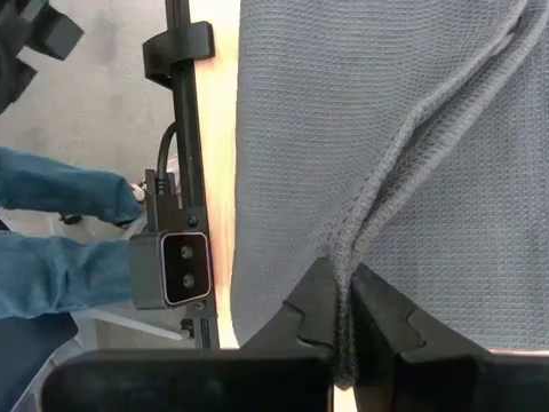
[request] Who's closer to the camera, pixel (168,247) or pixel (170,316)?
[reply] Between pixel (168,247) and pixel (170,316), the one closer to the camera is pixel (168,247).
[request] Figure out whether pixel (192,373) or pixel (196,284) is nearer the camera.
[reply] Of pixel (196,284) and pixel (192,373), nearest the camera position is pixel (192,373).
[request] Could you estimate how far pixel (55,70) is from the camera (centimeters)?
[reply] The z-distance from the camera to pixel (55,70) is 147.7 centimetres.
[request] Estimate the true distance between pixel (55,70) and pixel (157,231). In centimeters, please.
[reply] Between pixel (55,70) and pixel (157,231), the distance is 155.4 centimetres.
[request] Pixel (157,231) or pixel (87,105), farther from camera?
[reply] Of the pair pixel (157,231) and pixel (87,105), the one farther out is pixel (87,105).
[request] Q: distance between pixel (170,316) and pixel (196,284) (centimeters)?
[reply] Pixel (170,316) and pixel (196,284) sit about 100.0 centimetres from each other.
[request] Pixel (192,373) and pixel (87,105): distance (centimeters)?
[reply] The vector from pixel (192,373) to pixel (87,105) has a length of 157.1 centimetres.
